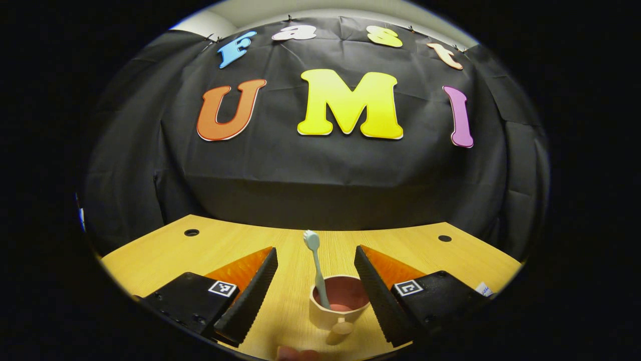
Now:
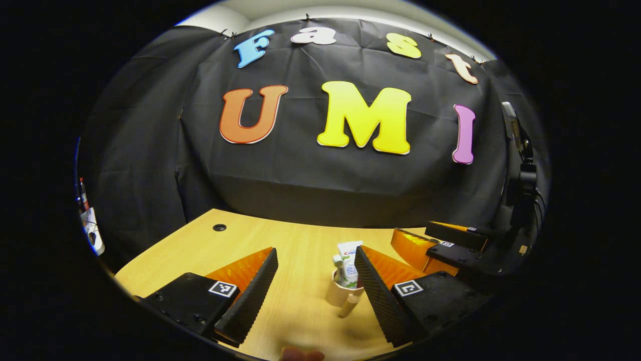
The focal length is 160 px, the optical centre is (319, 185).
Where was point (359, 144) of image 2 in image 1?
[345, 130]
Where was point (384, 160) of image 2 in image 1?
[375, 147]
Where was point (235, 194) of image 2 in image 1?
[211, 197]
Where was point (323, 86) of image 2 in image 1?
[302, 75]
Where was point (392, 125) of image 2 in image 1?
[380, 108]
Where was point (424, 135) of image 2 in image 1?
[417, 117]
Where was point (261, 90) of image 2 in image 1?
[240, 86]
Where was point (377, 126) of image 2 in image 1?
[363, 110]
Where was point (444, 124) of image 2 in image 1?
[436, 106]
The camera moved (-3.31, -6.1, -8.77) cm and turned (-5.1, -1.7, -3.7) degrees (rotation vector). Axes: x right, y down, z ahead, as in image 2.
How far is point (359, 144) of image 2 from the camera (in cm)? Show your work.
Same point in image 1: (345, 130)
Lens distortion: too large to triangulate
Estimated depth ≈ 52.3 cm
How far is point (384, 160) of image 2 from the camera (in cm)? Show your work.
Same point in image 1: (375, 147)
Lens distortion: too large to triangulate
Estimated depth ≈ 53.1 cm
